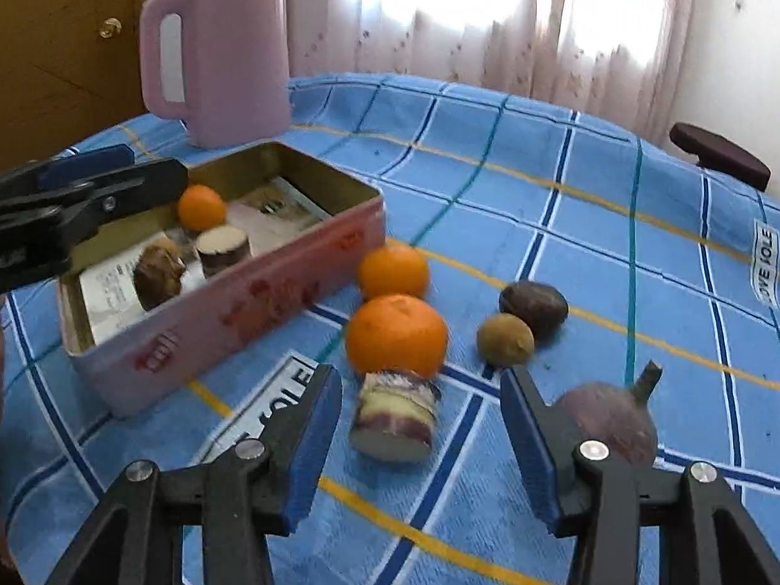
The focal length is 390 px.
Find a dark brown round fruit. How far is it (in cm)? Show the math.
Location: (539, 304)
Opposite edges: (510, 284), (559, 326)
Size in pixels = sqrt((559 - 510)^2 + (326 - 284)^2) = 65 px
Real size: about 3.6 cm
Depth = focal length * real size / size in pixels = 390 * 3.6 / 65 = 21.6 cm
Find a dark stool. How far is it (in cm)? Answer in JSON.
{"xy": [718, 155], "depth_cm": 141.0}
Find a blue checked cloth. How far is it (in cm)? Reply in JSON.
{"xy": [503, 186], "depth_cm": 34.8}
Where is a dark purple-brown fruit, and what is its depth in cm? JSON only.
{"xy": [609, 413], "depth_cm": 12.4}
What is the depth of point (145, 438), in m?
0.140
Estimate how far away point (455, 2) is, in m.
1.046
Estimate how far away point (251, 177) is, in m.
0.308
